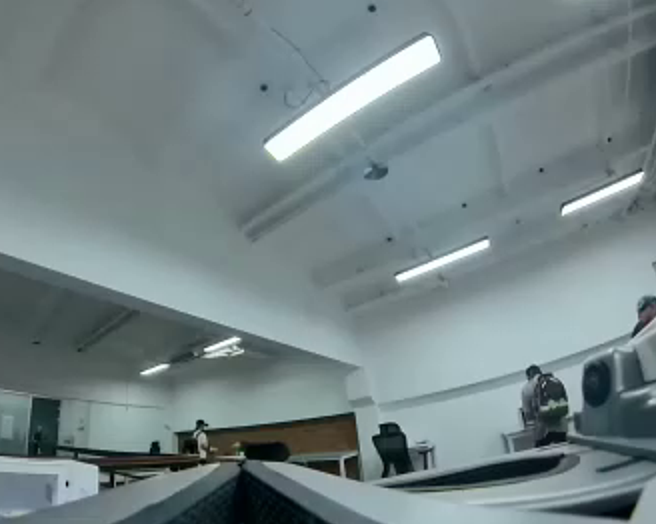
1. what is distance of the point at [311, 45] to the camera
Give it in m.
about 2.12 m
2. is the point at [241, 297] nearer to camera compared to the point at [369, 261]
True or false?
true
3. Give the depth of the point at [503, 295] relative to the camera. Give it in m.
about 4.55 m
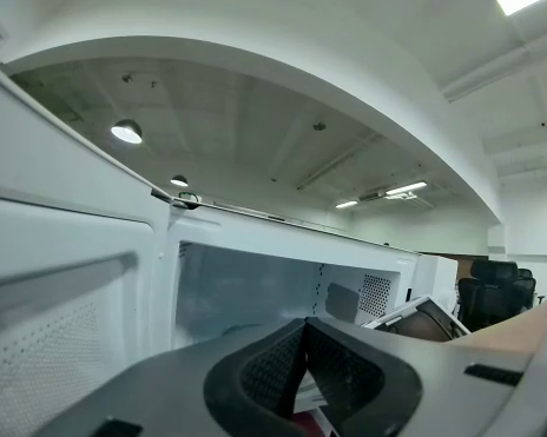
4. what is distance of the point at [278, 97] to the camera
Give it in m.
about 2.62 m
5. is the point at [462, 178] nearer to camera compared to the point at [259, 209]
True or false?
true
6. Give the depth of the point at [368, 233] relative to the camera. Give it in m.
about 5.34 m
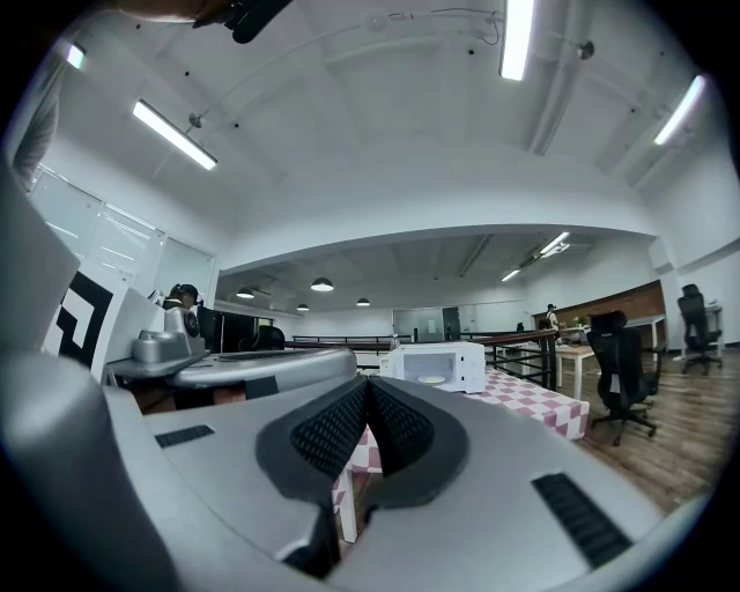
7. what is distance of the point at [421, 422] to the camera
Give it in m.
about 0.06 m
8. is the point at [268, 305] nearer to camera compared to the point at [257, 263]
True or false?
false
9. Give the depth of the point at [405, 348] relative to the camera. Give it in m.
about 0.89 m
